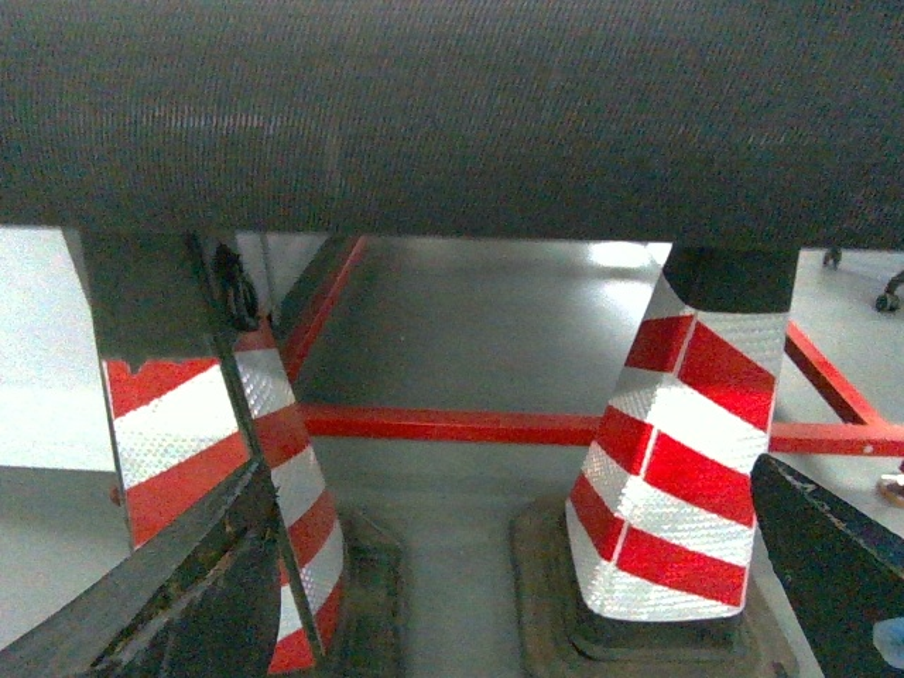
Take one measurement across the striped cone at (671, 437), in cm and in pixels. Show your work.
Real size ≈ 18.6 cm
Edge pixels: (599, 427), (763, 452)
Size in pixels = √((763 - 599)² + (452 - 427)²) = 166 px
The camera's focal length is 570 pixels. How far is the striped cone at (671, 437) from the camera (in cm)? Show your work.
Distance from the camera = focal length × real size / size in pixels = 570 × 18.6 / 166 = 63.9 cm
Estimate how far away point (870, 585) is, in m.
0.072
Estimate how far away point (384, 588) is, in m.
0.781
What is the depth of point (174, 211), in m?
0.160
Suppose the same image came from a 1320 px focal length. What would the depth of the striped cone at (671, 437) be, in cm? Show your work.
Distance from the camera = focal length × real size / size in pixels = 1320 × 18.6 / 166 = 147.9 cm
